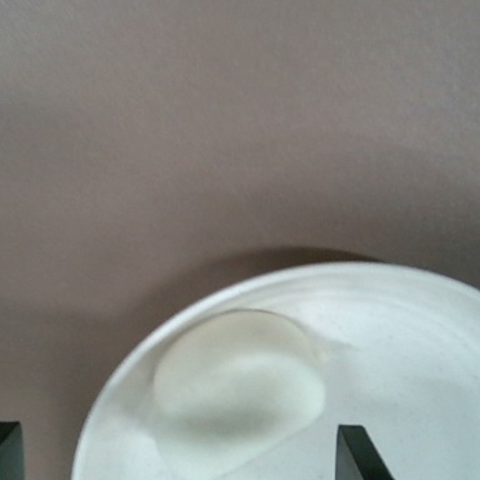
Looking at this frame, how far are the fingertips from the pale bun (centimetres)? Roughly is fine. The fingertips are 4 centimeters from the pale bun.
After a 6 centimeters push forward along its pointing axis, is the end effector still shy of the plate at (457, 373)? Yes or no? No
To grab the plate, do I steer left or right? My answer: right.
